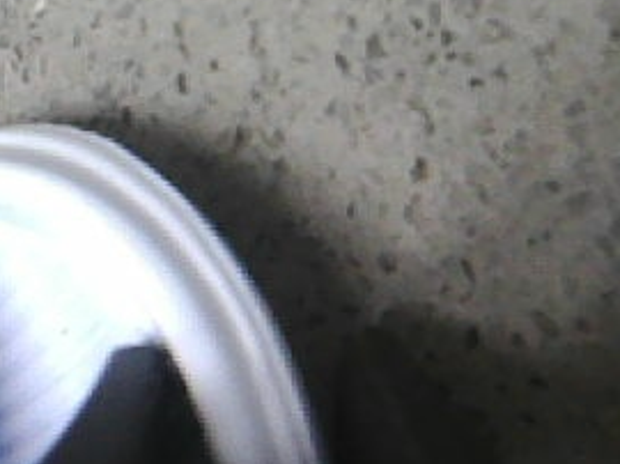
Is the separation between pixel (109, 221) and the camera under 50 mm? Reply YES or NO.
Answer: NO.
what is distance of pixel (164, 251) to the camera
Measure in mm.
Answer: 121 mm.
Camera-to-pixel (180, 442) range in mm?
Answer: 123 mm.
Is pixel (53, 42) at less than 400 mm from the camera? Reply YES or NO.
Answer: YES.
